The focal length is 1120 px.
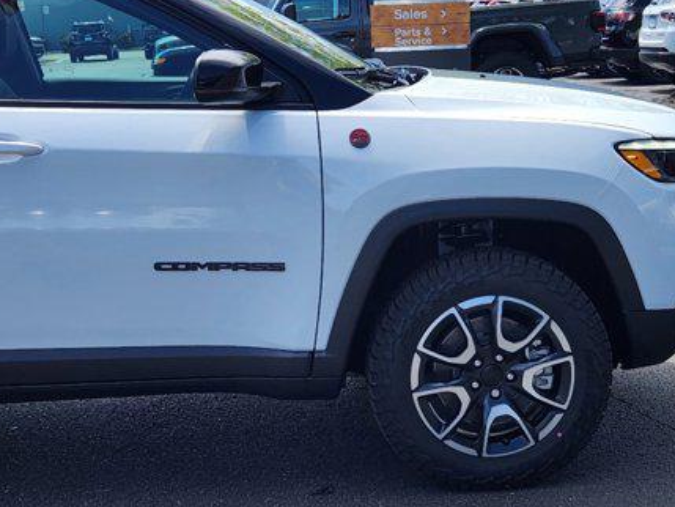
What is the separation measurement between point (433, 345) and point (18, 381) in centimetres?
128

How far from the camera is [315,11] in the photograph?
1372cm

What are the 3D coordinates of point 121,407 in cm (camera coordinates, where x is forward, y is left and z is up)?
(470, 89, -64)

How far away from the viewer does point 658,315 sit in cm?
355

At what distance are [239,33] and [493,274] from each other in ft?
3.58

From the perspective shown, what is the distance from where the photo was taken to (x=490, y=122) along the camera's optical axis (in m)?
3.45

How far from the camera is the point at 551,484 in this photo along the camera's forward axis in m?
3.70

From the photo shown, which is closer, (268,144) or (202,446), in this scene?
(268,144)

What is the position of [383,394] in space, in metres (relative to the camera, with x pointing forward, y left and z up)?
(3.51, -0.14, -0.44)

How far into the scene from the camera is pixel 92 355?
3433mm

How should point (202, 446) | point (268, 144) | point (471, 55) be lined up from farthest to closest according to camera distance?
point (471, 55) > point (202, 446) > point (268, 144)

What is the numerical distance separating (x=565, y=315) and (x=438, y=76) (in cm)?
113

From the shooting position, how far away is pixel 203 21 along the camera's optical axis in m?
3.48

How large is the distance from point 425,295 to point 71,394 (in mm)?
1137

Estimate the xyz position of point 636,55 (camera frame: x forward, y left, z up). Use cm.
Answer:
(1788, -486, 321)

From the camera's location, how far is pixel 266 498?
3.71 meters

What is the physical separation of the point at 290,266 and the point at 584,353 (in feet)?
3.19

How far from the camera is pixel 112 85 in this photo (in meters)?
3.46

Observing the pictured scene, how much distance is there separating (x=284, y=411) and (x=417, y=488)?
3.22ft

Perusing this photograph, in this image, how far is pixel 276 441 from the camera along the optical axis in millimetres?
4224

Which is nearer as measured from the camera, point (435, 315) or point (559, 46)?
point (435, 315)

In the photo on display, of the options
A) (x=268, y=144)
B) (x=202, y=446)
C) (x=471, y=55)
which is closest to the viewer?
(x=268, y=144)

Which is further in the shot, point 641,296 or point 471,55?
point 471,55
